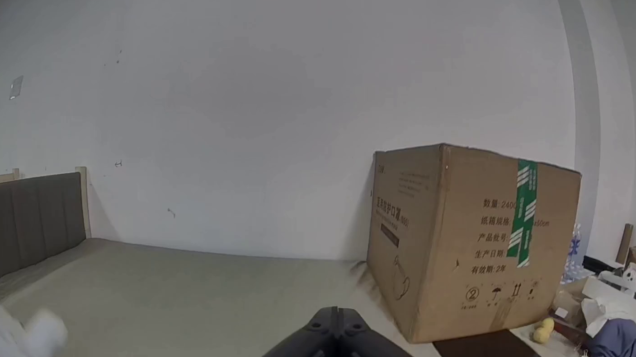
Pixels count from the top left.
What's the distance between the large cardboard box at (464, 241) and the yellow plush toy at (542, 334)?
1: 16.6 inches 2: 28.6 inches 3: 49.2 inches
1
